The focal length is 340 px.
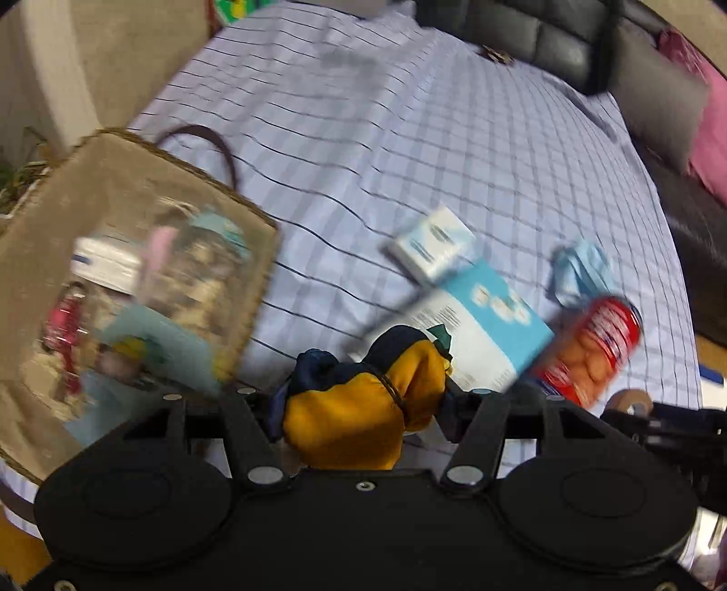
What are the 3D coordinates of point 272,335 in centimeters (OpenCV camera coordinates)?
(-8.2, 3.4, 28.8)

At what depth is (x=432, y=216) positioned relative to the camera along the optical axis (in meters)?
0.328

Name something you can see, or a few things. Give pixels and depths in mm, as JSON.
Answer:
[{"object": "woven basket", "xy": [113, 193], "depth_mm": 211}, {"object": "bed", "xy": [363, 137], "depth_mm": 347}]

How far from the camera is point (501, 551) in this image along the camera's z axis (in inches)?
1.51

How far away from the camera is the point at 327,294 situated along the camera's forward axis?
0.310 metres

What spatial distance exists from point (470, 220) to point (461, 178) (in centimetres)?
6.5

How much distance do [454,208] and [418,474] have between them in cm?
34.4

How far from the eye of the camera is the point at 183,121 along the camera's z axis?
1.079 feet

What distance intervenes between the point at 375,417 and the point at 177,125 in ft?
1.285

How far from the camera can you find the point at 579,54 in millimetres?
742

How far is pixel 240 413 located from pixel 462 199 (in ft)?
1.161

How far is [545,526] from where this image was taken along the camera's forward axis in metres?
0.040

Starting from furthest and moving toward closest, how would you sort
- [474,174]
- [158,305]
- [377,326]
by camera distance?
1. [474,174]
2. [377,326]
3. [158,305]

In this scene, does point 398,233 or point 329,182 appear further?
point 398,233

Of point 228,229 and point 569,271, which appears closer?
point 228,229

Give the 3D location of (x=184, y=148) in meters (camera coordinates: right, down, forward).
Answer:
(-0.196, -0.160, 0.304)

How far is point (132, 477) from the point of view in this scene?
48 millimetres

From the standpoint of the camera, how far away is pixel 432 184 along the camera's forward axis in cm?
37.4
